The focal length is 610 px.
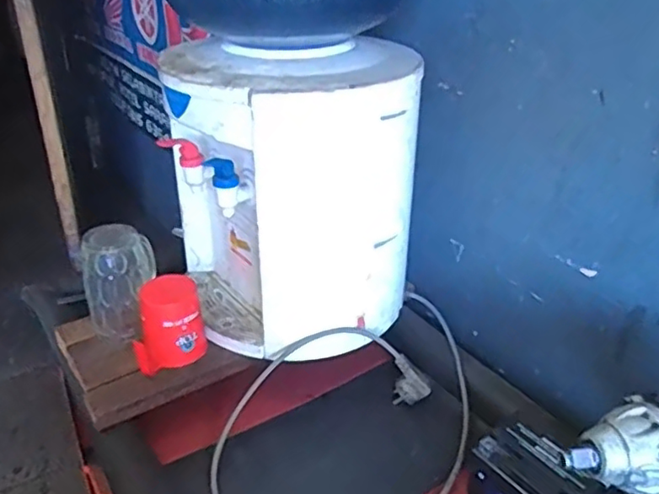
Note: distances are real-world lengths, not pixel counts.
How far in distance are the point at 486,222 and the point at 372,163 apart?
0.556 ft

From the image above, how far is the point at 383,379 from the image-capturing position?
0.784 meters

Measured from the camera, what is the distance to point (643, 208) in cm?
54.4

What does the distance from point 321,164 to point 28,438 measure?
864 millimetres

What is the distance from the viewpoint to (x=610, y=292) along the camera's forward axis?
1.964 ft

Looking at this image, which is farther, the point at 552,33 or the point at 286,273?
the point at 286,273

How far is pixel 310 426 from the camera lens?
0.723 metres

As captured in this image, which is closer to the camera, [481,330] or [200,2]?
[200,2]

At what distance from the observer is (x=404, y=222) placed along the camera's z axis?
2.378ft

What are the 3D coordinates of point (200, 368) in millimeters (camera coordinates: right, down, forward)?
(-148, 140, 700)

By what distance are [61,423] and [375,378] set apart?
67.9 centimetres

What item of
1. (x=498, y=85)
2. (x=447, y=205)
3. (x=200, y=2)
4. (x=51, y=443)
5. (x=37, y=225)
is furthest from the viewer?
(x=37, y=225)

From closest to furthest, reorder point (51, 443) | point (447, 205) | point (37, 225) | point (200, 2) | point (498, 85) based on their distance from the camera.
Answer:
point (200, 2), point (498, 85), point (447, 205), point (51, 443), point (37, 225)

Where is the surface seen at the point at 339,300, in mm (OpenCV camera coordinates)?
(11, 61, 692)

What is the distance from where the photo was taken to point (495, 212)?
0.688 meters

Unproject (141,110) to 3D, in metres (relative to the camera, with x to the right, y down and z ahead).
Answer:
(-0.522, -0.381, 1.689)

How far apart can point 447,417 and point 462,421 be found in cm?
1.9

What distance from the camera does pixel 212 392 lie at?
695 millimetres

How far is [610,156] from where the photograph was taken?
1.821 ft

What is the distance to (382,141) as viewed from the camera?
0.617m

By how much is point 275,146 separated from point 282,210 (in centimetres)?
6.9

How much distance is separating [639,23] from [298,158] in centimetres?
32.0
